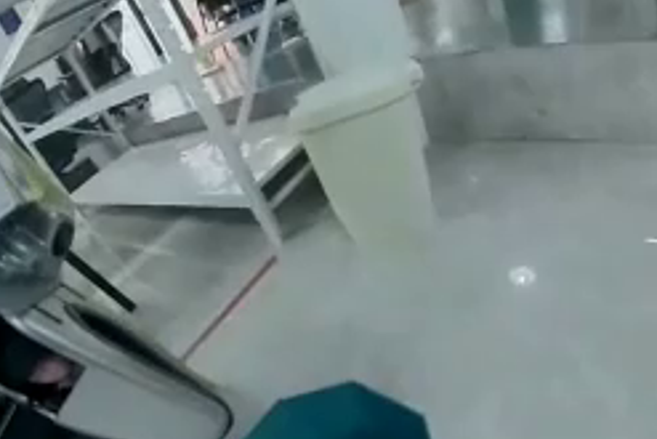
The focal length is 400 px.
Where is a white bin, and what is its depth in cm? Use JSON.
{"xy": [363, 123], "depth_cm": 84.7}
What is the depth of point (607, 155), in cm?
90.6
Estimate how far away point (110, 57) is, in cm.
321.0
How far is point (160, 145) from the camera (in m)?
2.435
